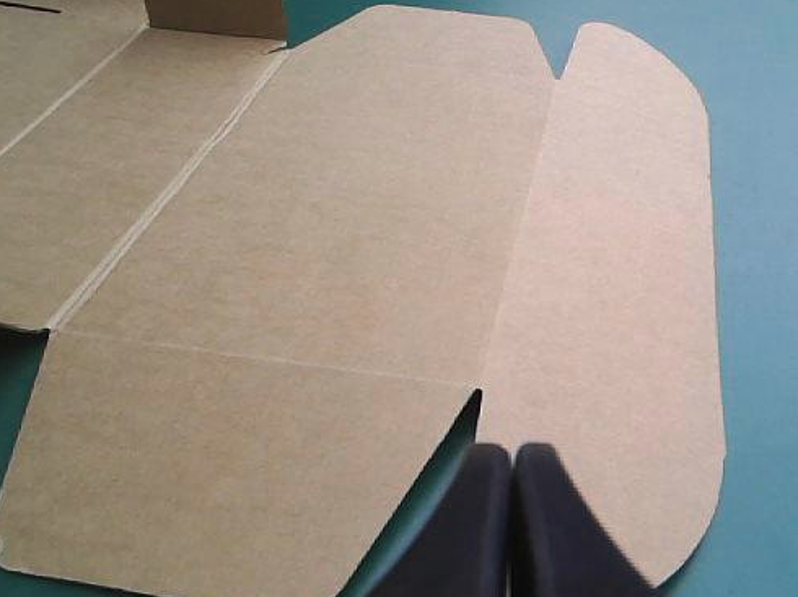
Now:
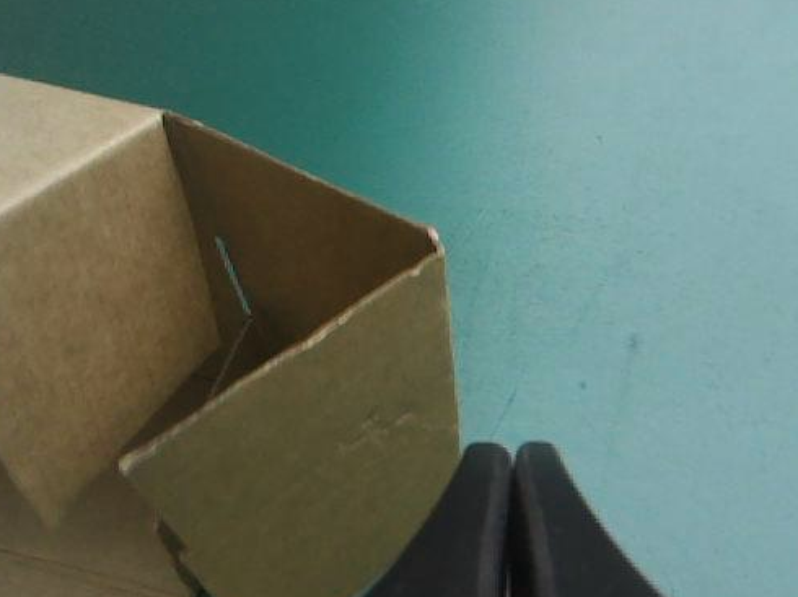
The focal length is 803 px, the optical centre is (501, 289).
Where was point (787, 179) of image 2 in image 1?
[733, 106]
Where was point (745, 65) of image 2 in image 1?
[687, 40]
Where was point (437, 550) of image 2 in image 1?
on the gripper
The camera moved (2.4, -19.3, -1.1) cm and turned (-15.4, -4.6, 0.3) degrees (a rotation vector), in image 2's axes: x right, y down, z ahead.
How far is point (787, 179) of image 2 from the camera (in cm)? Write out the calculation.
Match in image 1: (733, 106)
Lens distortion: small
With the camera's turn undone = (733, 106) rotated by (15.4, 4.6, -0.3) degrees = (833, -154)
Parallax in y = -154 − 179 = -333 px
Pixels from centre = -154 − 289 = -443 px
Depth = (focal length × move down − pixels from centre × move ahead) ÷ parallax = (803 × (-19.3) − (-443) × (-1.1)) ÷ (-333) = (-15497.9 − 487.3) ÷ (-333) = -15985.2 ÷ (-333) = 48.0 cm
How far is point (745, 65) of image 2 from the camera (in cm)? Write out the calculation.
Match in image 1: (687, 40)
Lens distortion: small
With the camera's turn undone = (687, 40) rotated by (15.4, 4.6, -0.3) degrees = (785, -237)
Parallax in y = -237 − 65 = -302 px
Pixels from centre = -237 − 289 = -526 px
Depth = (focal length × move down − pixels from centre × move ahead) ÷ parallax = (803 × (-19.3) − (-526) × (-1.1)) ÷ (-302) = (-15497.9 − 578.6) ÷ (-302) = -16076.5 ÷ (-302) = 53.2 cm
